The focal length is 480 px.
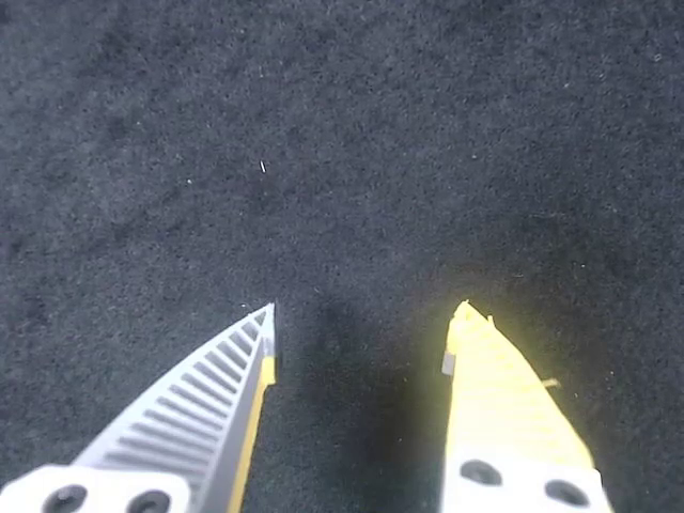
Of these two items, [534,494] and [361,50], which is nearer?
[534,494]

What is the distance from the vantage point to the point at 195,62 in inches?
5.49

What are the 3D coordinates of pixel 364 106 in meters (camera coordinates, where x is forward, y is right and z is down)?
(0.145, 0.011, -0.043)

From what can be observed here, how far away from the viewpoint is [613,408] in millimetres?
161

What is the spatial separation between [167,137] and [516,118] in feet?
0.35

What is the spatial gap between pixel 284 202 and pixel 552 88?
0.09 m

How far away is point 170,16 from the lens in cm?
13.8

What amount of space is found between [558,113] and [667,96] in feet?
0.12

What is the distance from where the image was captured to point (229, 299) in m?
0.15

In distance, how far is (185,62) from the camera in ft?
0.46

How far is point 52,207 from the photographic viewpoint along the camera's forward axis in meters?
0.14

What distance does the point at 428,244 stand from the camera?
0.15 metres

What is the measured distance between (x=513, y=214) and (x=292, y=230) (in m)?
0.07

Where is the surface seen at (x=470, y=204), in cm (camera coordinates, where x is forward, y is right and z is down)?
(15.1, 4.4, -1.4)

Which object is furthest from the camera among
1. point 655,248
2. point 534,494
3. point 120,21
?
point 655,248

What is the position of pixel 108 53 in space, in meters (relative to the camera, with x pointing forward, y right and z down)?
(0.137, -0.062, -0.055)

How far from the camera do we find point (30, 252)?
0.14 m

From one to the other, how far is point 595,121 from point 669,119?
2.6cm

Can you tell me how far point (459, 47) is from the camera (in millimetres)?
147

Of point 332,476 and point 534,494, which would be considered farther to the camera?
point 332,476

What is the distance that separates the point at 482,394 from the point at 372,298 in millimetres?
60

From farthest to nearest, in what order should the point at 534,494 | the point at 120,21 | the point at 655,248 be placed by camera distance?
1. the point at 655,248
2. the point at 120,21
3. the point at 534,494
